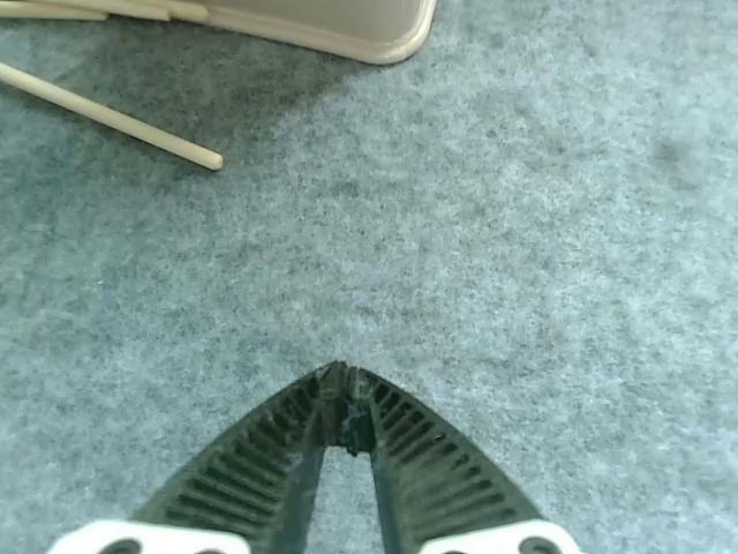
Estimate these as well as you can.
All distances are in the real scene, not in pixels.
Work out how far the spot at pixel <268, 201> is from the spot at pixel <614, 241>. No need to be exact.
About 11 centimetres.
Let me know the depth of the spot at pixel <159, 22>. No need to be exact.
About 19 centimetres.
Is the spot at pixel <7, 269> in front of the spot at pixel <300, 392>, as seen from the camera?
No.
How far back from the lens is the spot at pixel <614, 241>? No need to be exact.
About 17 centimetres.
